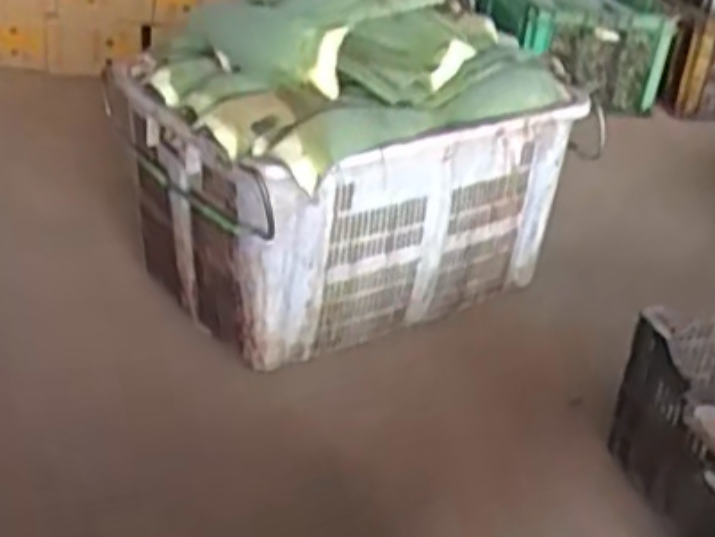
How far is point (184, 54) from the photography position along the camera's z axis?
1.57 meters

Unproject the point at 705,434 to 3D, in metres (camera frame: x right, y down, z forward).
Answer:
(0.431, 0.206, 1.274)

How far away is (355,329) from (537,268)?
412 millimetres

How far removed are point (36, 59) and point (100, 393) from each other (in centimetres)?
115.4

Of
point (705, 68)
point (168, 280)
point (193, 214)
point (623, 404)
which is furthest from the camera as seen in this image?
point (705, 68)

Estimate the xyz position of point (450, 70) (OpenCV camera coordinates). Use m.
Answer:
(0.148, -0.315, 1.656)

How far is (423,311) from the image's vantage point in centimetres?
171.1

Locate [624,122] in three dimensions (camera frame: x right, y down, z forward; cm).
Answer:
(73.3, -40.0, 284.3)

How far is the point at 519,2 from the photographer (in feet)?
8.93

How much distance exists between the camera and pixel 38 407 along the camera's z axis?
1577mm

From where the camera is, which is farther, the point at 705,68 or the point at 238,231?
the point at 705,68

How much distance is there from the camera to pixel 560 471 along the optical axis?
1.46 meters

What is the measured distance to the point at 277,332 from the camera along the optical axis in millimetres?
1502

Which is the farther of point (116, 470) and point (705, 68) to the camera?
point (705, 68)

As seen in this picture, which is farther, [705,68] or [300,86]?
[705,68]

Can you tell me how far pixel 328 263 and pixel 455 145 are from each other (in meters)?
0.26

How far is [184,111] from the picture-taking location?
58.52 inches

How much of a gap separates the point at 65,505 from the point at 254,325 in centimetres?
38.3

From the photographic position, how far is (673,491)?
1270 millimetres

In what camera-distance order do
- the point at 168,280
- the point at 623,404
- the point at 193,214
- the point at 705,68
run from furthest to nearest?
the point at 705,68 → the point at 168,280 → the point at 193,214 → the point at 623,404

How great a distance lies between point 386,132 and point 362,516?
56.0 centimetres

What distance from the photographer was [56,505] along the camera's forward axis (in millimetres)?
1489

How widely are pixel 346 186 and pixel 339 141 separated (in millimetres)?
80
